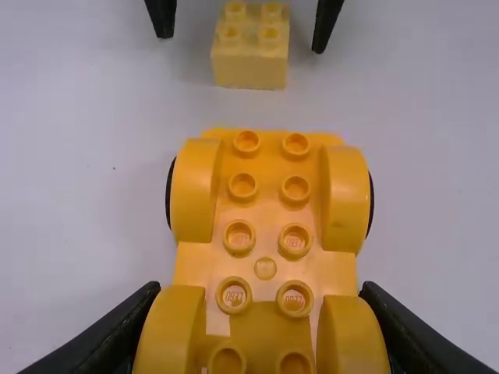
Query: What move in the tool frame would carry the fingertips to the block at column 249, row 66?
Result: 0.1 inches to the left / 2.5 inches up / 2.7 inches forward
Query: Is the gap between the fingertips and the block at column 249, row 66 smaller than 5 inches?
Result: yes
